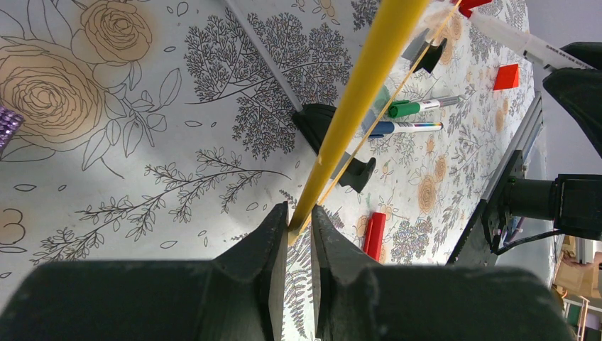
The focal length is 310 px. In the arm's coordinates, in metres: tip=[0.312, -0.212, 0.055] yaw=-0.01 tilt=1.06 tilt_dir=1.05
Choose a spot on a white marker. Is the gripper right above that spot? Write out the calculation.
White marker: at (521, 42)
Going straight down, the gripper lands at: (248, 204)
Error right in the picture ~ 0.079 m
Error up in the picture ~ 0.083 m
Picture right, in the arm's axes = (cos(yaw), sin(yaw)) = (cos(-0.01), sin(-0.01)) = (1.000, -0.010)
Picture up, in the arm's axes = (-sin(yaw), cos(yaw)) = (0.010, 1.000)
Move = error right * picture right + error up * picture up = 0.079 * (1.000, -0.010) + 0.083 * (0.010, 1.000) = (0.080, 0.082) m
Goal = tip + move = (0.312, -0.212) + (0.080, 0.082) = (0.392, -0.130) m
Distance to move = sqrt(0.080**2 + 0.082**2) = 0.115 m
Lined up (within 0.02 m)? 0.115 >= 0.02, so no
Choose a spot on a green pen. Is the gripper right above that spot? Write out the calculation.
Green pen: at (402, 108)
Going straight down, the gripper lands at: (248, 204)
Error right in the picture ~ 0.153 m
Error up in the picture ~ 0.077 m
Picture right, in the arm's axes = (cos(yaw), sin(yaw)) = (cos(-0.01), sin(-0.01)) = (1.000, -0.010)
Picture up, in the arm's axes = (-sin(yaw), cos(yaw)) = (0.010, 1.000)
Move = error right * picture right + error up * picture up = 0.153 * (1.000, -0.010) + 0.077 * (0.010, 1.000) = (0.154, 0.075) m
Goal = tip + move = (0.312, -0.212) + (0.154, 0.075) = (0.466, -0.137) m
Distance to move = sqrt(0.154**2 + 0.075**2) = 0.171 m
Lined up (within 0.02 m)? 0.171 >= 0.02, so no
